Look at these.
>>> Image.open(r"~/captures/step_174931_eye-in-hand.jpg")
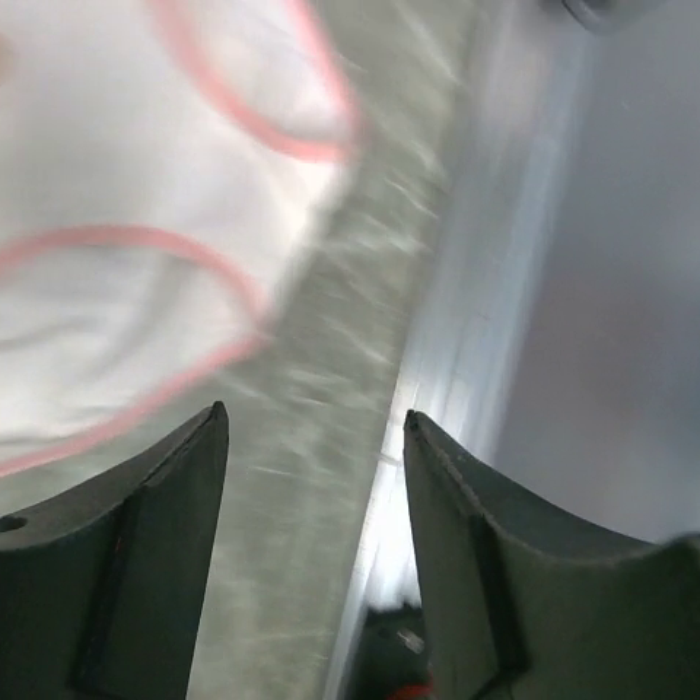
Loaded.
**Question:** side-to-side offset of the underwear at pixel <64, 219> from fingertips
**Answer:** left 0.106 meters

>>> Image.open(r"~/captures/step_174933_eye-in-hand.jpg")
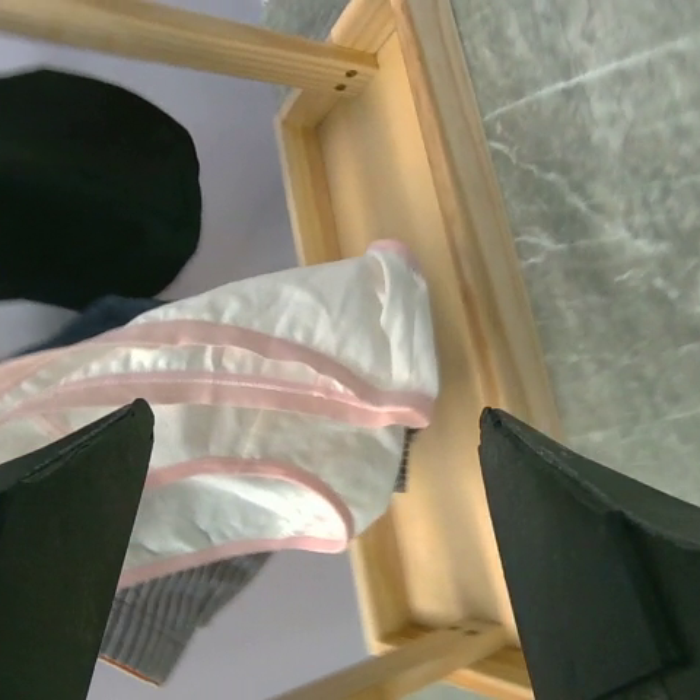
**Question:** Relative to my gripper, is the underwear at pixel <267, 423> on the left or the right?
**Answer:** left

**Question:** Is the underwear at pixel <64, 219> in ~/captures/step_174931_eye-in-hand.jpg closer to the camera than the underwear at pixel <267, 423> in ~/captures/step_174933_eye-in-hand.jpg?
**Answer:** yep

